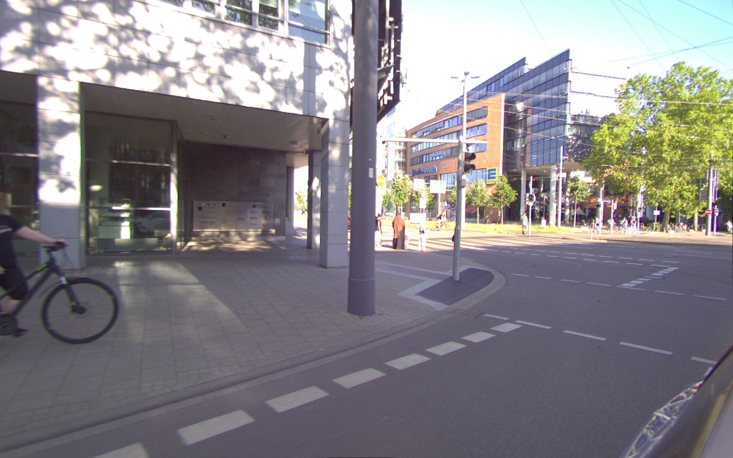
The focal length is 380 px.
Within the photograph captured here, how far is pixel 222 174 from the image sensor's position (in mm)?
17675

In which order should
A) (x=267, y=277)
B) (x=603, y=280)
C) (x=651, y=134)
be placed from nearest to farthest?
(x=267, y=277)
(x=603, y=280)
(x=651, y=134)

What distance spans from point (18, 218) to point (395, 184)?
4134 centimetres

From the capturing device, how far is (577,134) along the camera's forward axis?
5863 cm

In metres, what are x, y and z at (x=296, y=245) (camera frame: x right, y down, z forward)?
(-2.77, 0.84, 16.16)

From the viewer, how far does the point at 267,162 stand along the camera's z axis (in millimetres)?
18640

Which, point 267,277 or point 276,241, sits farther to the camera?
point 276,241

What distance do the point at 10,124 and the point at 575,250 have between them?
2102cm

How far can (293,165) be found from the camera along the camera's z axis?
2451 centimetres

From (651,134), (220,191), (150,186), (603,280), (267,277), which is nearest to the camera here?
(267,277)

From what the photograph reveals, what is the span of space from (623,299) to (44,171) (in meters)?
11.4

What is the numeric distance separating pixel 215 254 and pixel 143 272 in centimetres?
320

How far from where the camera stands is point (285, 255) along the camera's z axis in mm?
12111

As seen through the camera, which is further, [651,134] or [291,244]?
[651,134]

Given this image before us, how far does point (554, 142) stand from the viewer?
200 feet

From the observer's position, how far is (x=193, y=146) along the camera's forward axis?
17.1 metres

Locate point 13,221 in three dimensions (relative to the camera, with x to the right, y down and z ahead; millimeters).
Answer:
(-3788, -28, 4126)

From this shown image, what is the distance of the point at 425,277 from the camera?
9473mm

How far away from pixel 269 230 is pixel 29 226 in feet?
47.8

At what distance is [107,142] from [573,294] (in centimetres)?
1635

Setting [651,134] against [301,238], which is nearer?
[301,238]

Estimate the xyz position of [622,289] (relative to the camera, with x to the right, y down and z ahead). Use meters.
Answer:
(5.85, 1.40, 8.51)

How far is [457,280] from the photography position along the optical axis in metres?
9.31
